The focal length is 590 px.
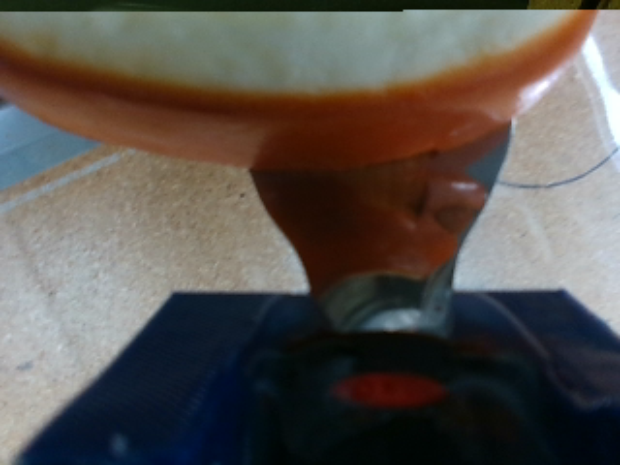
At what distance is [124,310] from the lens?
260 mm

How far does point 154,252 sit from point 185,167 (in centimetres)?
4.0

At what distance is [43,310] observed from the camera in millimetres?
256

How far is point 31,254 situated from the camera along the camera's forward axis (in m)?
0.253

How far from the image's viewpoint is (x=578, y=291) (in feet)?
0.944

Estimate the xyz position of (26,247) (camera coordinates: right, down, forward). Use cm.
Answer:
(-12.4, 0.7, 25.2)

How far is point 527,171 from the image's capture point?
27.9 cm

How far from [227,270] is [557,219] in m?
0.157

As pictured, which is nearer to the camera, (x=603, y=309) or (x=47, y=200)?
(x=47, y=200)

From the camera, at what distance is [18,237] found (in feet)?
0.826

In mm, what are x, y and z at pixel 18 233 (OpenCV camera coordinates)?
(-127, 1, 251)

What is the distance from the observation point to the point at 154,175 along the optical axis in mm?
257

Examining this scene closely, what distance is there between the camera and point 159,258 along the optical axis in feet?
0.854

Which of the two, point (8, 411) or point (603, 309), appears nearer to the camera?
point (8, 411)

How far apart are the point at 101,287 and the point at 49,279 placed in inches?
0.85

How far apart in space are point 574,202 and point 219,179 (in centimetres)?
16.7
